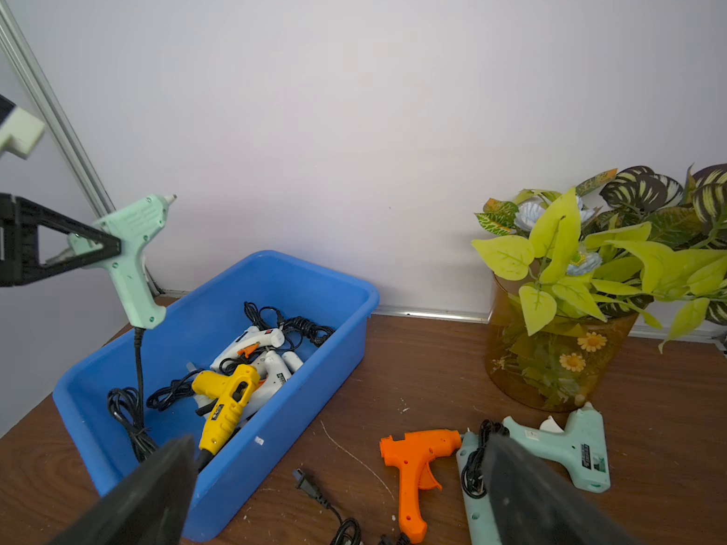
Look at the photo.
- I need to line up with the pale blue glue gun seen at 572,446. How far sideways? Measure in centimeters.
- Looks like 27.9 centimeters right.
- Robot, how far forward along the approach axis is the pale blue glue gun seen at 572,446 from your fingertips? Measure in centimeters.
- Still 18.7 centimeters.
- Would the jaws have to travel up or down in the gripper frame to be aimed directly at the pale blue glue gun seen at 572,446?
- You'd move down.
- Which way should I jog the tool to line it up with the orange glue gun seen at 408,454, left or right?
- Confirmed: right.
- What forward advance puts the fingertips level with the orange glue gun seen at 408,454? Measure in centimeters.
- Around 19.9 centimeters to go.
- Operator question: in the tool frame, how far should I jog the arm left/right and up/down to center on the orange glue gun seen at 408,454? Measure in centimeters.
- It's 9.3 centimeters right and 27.2 centimeters down in the gripper's frame.
